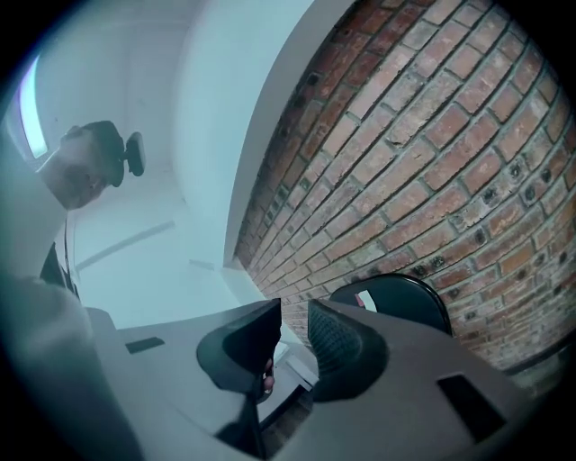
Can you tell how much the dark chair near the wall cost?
No, I can't tell its price.
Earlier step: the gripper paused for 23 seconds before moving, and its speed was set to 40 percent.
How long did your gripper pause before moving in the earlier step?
It paused for 23 seconds.
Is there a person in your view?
Yes, a person with dark hair is visible on the left side.
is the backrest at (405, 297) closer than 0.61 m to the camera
Yes
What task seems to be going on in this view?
The gripper is held over a table with nothing clearly in its grasp, so the exact task isn't clear.
